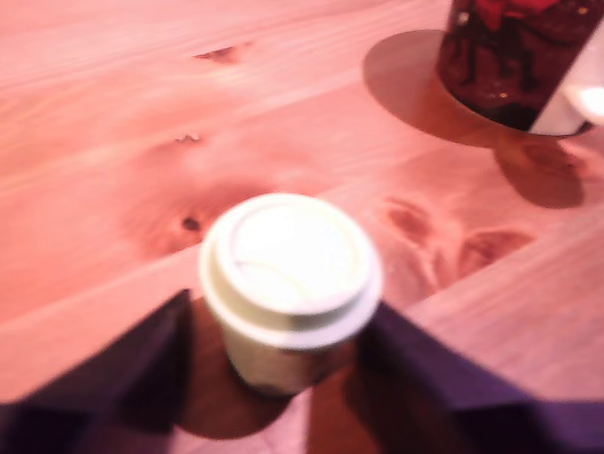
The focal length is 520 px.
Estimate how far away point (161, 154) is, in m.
0.180
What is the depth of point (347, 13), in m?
0.258
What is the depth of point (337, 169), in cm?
17.9
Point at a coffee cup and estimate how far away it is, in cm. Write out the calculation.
Position in the image: (292, 270)
Edges: (217, 319), (377, 253)
Size in the image = √((377 − 217)² + (319 − 253)²) = 173 px
Actual size ≈ 3.4 cm
Depth = focal length × actual size ÷ size in the image = 520 × 3.4 ÷ 173 = 10.2 cm
